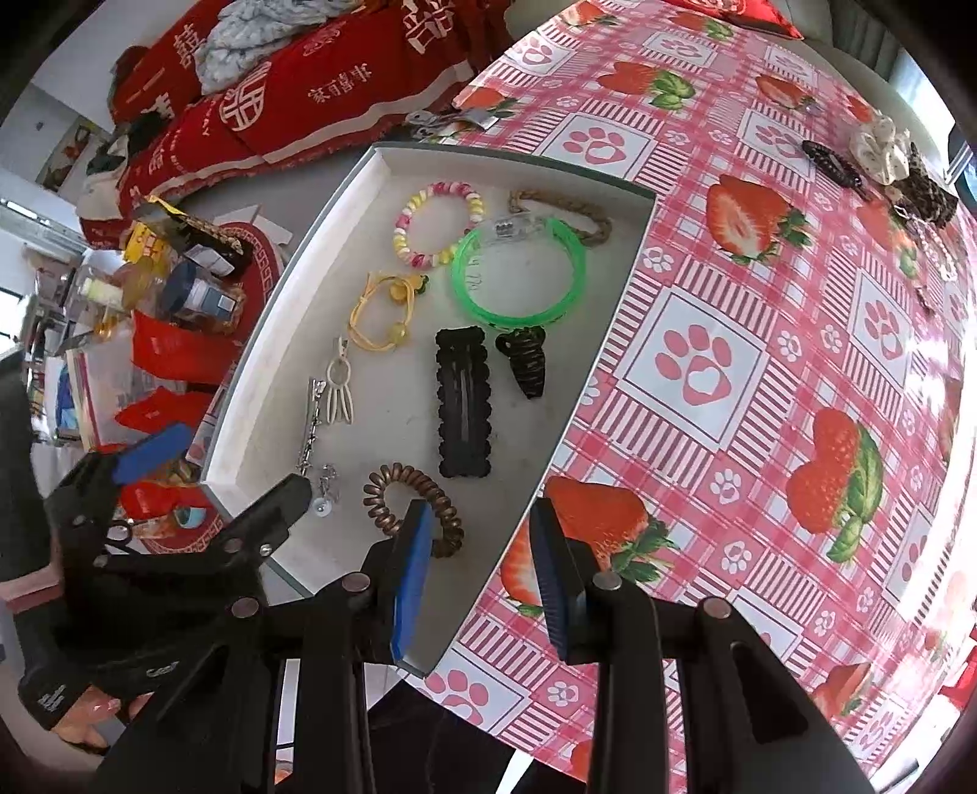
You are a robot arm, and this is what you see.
**Which way should I slide the crop box to centre the shallow white tray at (x=293, y=340), left or right?**
left

**If the shallow white tray at (x=293, y=340) were pushed a little toward the left edge of the frame, would it get farther from the centre?**
yes

